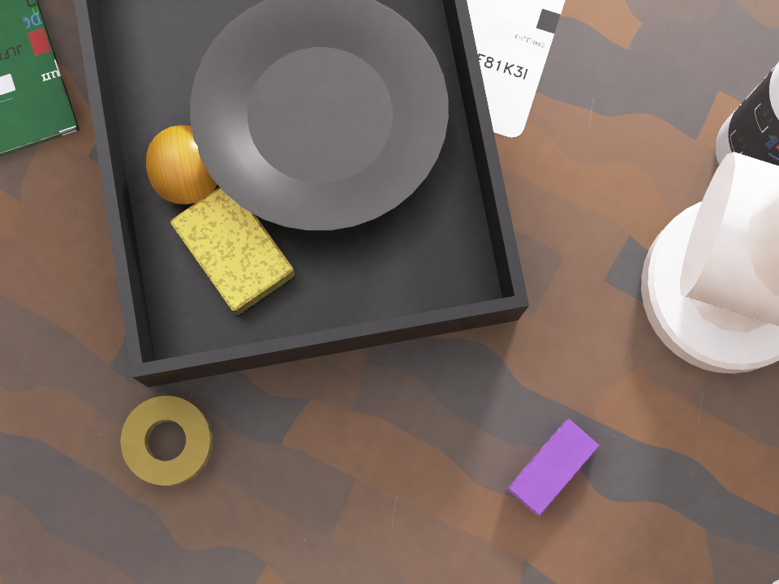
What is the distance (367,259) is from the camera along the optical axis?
1.08 metres

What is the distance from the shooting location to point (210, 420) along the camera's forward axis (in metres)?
1.06

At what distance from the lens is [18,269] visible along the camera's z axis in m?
1.08

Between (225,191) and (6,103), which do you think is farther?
(6,103)

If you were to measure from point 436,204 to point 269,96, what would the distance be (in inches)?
6.28

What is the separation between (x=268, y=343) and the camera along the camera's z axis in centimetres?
99.8

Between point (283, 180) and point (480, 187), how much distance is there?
164 millimetres

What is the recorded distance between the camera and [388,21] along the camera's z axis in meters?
1.07

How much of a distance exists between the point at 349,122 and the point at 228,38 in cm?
11.6

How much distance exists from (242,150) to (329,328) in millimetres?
157

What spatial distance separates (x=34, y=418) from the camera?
3.481 feet

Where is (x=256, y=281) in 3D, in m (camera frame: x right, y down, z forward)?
(-0.103, -0.009, 1.046)

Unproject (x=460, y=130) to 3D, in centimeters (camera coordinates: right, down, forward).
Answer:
(5.8, -13.3, 110.3)

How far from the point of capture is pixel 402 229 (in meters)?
1.09

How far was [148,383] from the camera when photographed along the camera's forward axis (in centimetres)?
104.2
